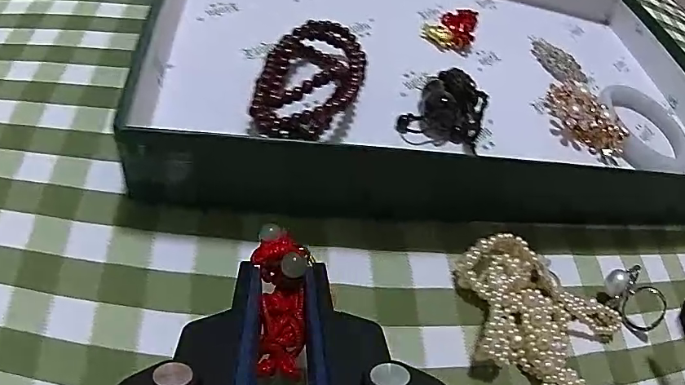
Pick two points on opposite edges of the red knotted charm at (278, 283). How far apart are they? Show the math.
Physical span ≈ 3.7 cm
Endpoints: (272, 377), (283, 230)
Apparent span = √((283 − 272)² + (377 − 230)²) = 147 px
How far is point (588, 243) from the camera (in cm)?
18.2
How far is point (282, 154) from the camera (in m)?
0.150
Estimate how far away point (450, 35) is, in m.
0.265
